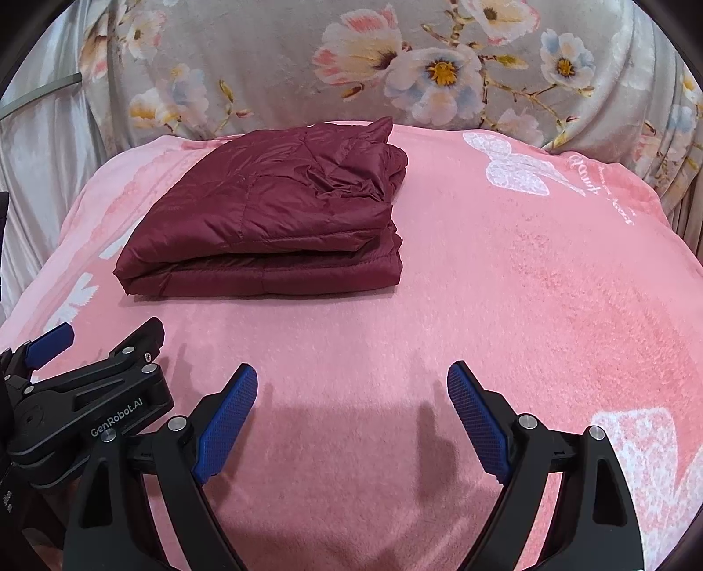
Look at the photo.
Query: Which sits in front relative to the camera, the spot at [483, 445] or the spot at [354, 71]?
Result: spot at [483, 445]
Query: What's the depth of the spot at [308, 175] in this frame, in meters? Leave out the unit.
Result: 0.186
Query: From this vantage point, how far off is the spot at [280, 294], in meters? Leave out the unit.
Result: 0.192
Query: Compute the depth of the spot at [490, 124] in camera coordinates. Measure in meters. Leave out the unit.
Result: 0.482
Query: What is the distance between the camera and the spot at [525, 196], in meters? Leave out the unit.
Result: 0.309
